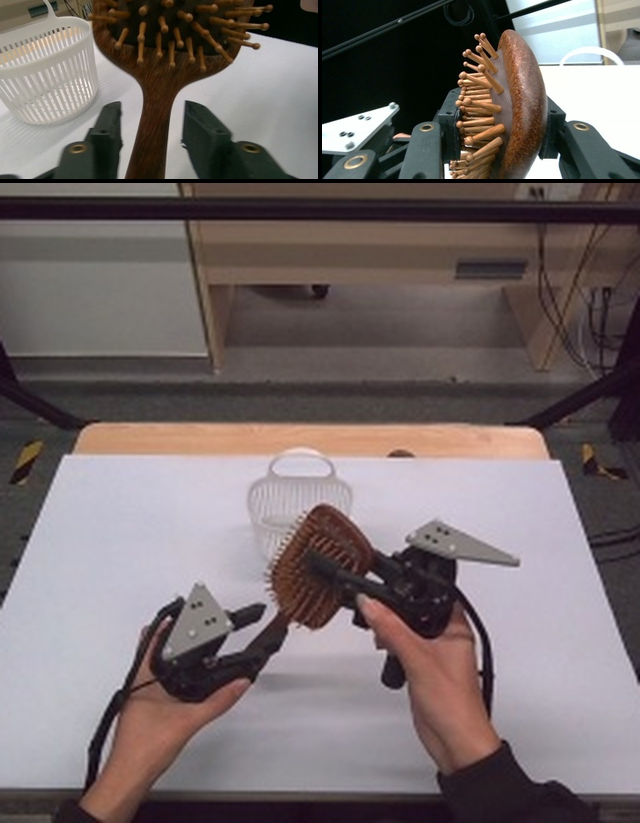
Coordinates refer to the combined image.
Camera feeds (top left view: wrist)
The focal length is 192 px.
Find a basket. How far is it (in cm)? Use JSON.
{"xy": [36, 75], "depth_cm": 19.2}
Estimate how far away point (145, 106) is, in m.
0.090
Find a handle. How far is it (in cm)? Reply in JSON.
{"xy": [153, 122], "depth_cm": 9.0}
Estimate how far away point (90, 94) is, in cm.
26.1
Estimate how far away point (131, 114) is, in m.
0.256
